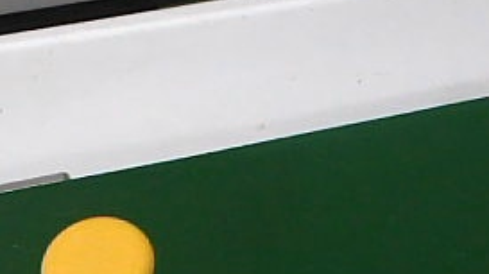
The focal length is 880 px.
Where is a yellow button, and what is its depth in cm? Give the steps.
Position in the image: (97, 267)
Edges: (42, 267), (153, 267)
Span in the image = 153 - 42 = 111 px
Actual span ≈ 3.8 cm
Depth = focal length · actual span / span in the image = 880 · 3.8 / 111 = 30.1 cm
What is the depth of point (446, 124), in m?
0.413
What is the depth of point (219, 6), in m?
0.573
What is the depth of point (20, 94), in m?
0.537
